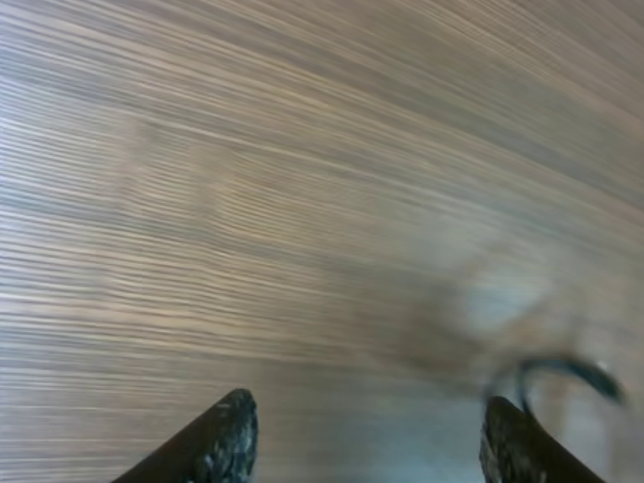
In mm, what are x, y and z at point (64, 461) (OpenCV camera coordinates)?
(-116, 100, 223)

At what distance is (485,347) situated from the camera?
304 millimetres

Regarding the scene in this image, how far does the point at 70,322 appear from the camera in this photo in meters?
0.220

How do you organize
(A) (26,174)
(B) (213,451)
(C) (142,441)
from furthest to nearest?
(C) (142,441) > (A) (26,174) > (B) (213,451)

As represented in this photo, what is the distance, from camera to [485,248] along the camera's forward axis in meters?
0.297

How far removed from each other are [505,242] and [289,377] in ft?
0.539

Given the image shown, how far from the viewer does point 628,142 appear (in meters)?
0.338

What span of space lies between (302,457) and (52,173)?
189 millimetres

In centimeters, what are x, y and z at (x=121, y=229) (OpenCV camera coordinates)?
(-9.0, -0.5, 22.5)

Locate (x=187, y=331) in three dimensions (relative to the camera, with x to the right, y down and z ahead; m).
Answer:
(-0.065, 0.044, 0.238)

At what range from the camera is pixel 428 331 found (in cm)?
28.7

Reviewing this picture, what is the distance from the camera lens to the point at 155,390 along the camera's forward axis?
23.5cm

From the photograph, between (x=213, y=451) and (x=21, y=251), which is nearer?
(x=213, y=451)

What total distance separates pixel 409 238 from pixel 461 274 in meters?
0.046

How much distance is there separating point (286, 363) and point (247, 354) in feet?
0.073

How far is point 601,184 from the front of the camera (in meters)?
0.331

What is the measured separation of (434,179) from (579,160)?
4.98 inches

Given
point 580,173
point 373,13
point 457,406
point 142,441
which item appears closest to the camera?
point 142,441

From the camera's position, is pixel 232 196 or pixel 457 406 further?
pixel 457 406

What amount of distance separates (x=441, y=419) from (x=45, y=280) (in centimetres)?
23.3

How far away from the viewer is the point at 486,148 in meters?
0.292

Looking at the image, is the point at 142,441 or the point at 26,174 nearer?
the point at 26,174

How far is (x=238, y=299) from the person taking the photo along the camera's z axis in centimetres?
24.5
